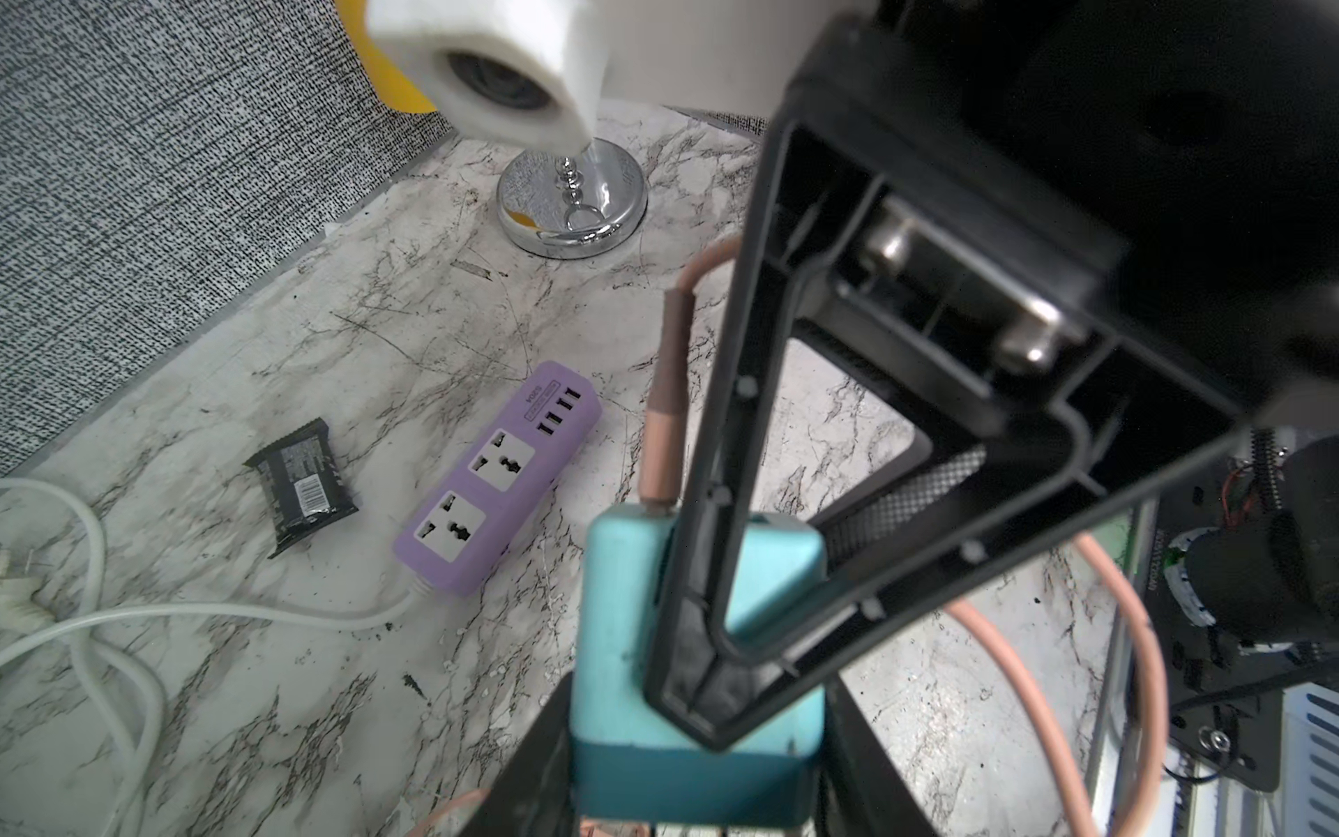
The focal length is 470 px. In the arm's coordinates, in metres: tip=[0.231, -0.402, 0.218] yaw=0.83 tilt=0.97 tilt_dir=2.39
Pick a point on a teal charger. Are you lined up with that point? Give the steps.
Teal charger: pixel (644, 774)
Spot straight below the gripper: (685, 691)
Gap right in the image: about -0.007 m
Gap up in the image: about -0.012 m
Image right, in the arm's axes = (cos(yaw), sin(yaw)) = (cos(0.83), sin(0.83)) = (0.675, 0.738)
Image up, in the arm's axes = (-sin(yaw), cos(yaw)) = (-0.738, 0.675)
Move = gap right * image right + gap up * image up = -0.007 * (0.675, 0.738) + (-0.012) * (-0.738, 0.675) = (0.004, -0.013) m
Goal = tip + move = (0.231, -0.402) + (0.004, -0.013) = (0.235, -0.415) m
Length of the move = sqrt(0.004^2 + (-0.013)^2) = 0.014 m
Lined up (within 0.02 m)? 0.014 < 0.02, so yes
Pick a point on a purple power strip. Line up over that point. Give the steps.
Purple power strip: pixel (453, 542)
Spot straight below the gripper: (685, 691)
Gap right in the image: about -0.139 m
Gap up in the image: about 0.078 m
Image right, in the arm's axes = (cos(yaw), sin(yaw)) = (cos(0.83), sin(0.83)) = (0.675, 0.738)
Image up, in the arm's axes = (-sin(yaw), cos(yaw)) = (-0.738, 0.675)
Move = gap right * image right + gap up * image up = -0.139 * (0.675, 0.738) + 0.078 * (-0.738, 0.675) = (-0.151, -0.050) m
Goal = tip + move = (0.231, -0.402) + (-0.151, -0.050) = (0.080, -0.452) m
Length of the move = sqrt((-0.151)^2 + (-0.050)^2) = 0.159 m
Already lined up (within 0.02 m)? 0.159 >= 0.02, so no
